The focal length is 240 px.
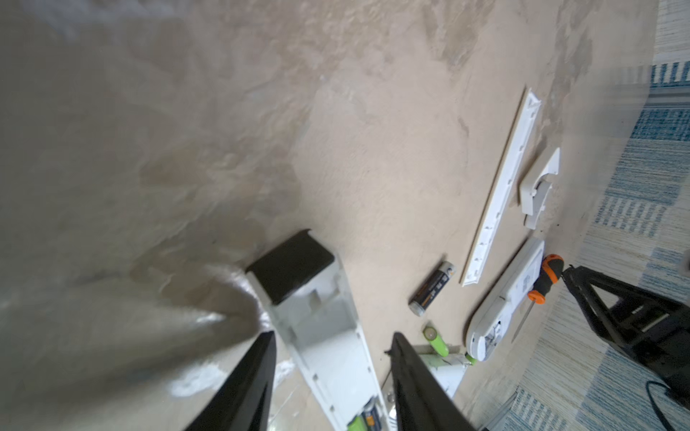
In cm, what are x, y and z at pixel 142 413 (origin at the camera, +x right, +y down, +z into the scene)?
(-6.4, 6.6, 8.3)

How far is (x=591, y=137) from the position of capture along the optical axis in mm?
331

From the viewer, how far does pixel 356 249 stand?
0.121 meters

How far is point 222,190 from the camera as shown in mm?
78

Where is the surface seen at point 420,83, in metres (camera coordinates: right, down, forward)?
(0.042, -0.056, 0.115)

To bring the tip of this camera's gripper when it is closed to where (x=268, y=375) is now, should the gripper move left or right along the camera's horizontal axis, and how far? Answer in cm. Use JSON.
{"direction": "left", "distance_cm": 2.2}

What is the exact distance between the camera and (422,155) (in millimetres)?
131

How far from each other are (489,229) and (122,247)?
237mm

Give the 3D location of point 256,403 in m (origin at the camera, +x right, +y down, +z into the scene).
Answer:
(-0.025, 0.061, 0.081)

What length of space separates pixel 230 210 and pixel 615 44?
1.478 ft

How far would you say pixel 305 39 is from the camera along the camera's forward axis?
79mm

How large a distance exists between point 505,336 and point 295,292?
0.428 meters

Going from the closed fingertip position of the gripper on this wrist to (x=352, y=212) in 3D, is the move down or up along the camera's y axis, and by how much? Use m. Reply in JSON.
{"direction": "up", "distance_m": 0.049}

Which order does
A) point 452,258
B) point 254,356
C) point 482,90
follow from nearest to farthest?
1. point 254,356
2. point 482,90
3. point 452,258

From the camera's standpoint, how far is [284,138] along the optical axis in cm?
8.5

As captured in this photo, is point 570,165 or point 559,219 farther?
point 559,219

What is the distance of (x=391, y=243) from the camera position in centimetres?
13.6

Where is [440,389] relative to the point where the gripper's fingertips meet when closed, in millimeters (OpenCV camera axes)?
(30, -5, -29)

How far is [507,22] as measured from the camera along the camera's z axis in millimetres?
143

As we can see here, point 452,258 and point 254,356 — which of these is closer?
point 254,356

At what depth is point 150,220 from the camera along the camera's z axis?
69 millimetres

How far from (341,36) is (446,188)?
106 millimetres

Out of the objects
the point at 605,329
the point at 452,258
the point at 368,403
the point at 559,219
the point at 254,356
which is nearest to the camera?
the point at 254,356

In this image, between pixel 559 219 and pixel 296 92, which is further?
pixel 559 219

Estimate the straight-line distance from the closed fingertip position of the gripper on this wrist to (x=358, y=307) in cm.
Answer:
4.4

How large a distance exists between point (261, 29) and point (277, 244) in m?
0.067

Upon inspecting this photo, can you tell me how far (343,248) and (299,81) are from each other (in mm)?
69
